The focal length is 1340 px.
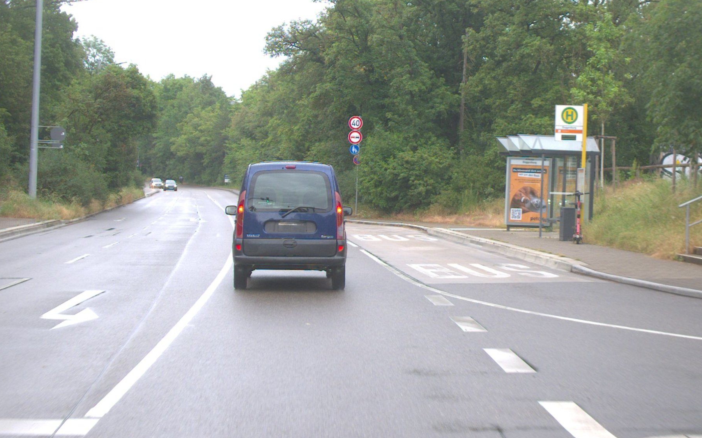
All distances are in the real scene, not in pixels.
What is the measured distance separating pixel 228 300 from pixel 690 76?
46.5ft

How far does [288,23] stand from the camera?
64.2 meters

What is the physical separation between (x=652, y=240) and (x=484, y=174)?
23.9 meters

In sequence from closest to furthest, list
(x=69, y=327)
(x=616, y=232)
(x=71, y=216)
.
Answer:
(x=69, y=327)
(x=616, y=232)
(x=71, y=216)

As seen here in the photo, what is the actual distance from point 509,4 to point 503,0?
1.02 ft

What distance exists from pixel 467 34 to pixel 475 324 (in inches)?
1793

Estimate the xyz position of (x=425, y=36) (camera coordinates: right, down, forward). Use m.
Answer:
(3.26, -8.01, 58.69)

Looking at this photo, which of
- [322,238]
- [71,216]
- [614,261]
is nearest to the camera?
[322,238]

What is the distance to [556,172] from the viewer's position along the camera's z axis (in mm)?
39768

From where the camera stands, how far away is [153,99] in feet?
253

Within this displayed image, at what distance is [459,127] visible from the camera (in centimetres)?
5928

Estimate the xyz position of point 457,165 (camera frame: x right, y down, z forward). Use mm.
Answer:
(4278, -2158, 53883)

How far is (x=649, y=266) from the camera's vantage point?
2308 cm

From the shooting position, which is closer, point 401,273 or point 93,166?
point 401,273

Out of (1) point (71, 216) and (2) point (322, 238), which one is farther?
(1) point (71, 216)

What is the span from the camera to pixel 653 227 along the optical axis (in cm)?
2883

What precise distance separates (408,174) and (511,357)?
43075 mm

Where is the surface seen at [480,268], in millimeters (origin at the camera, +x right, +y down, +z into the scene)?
(2299, 882, 23689)

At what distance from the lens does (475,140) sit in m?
56.2

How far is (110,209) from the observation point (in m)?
61.1

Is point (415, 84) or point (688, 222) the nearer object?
point (688, 222)

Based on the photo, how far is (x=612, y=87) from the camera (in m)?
50.4

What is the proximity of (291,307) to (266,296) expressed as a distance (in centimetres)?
189
